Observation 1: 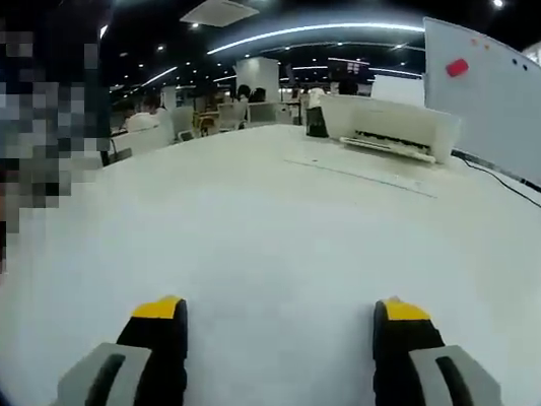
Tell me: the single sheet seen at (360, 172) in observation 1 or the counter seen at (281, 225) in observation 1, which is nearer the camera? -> Should be the counter.
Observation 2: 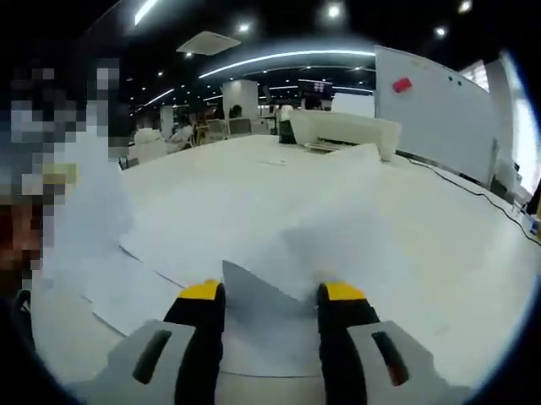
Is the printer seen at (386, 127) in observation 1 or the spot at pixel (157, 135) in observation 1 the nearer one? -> The printer seen at (386, 127) in observation 1 sits closer.
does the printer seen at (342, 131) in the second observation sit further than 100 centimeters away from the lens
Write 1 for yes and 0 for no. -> 0
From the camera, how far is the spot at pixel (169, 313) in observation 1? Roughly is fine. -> About 9 centimeters from the camera.
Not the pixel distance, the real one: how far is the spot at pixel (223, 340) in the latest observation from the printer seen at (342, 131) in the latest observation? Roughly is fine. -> About 67 centimeters.
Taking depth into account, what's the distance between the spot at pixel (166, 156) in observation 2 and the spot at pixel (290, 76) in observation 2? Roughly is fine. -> ~514 centimeters
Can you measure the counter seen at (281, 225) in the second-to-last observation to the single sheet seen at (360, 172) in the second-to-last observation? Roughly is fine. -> Straight line: 22 centimeters.
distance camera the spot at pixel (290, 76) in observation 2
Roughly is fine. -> Around 421 centimeters.
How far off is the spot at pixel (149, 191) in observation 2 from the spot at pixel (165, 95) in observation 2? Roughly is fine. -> They're about 552 centimeters apart.
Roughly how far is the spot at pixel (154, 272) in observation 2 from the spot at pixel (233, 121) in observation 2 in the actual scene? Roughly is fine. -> Approximately 289 centimeters.
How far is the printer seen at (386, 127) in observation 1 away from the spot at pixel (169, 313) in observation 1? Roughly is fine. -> Around 65 centimeters, point to point.
